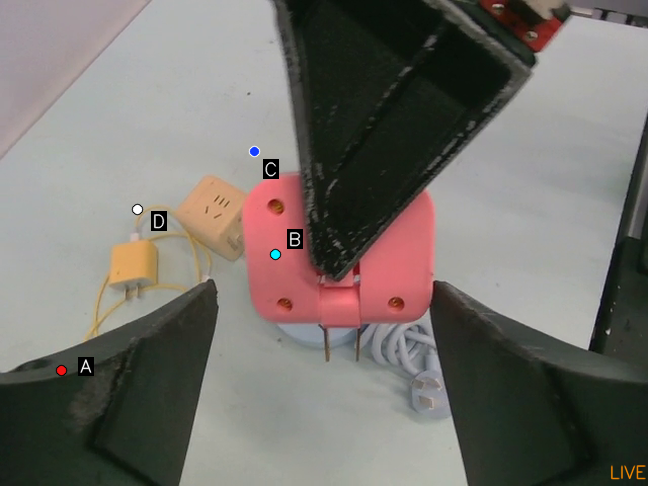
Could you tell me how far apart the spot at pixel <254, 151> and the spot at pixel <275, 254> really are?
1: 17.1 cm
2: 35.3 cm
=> 2
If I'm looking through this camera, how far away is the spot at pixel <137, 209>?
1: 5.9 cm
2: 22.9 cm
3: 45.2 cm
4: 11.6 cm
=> 3
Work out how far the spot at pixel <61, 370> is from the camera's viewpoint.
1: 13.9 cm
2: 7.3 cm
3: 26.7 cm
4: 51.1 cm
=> 2
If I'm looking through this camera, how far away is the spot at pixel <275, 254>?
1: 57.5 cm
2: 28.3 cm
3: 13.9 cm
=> 3
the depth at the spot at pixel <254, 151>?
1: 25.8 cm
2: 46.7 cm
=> 2
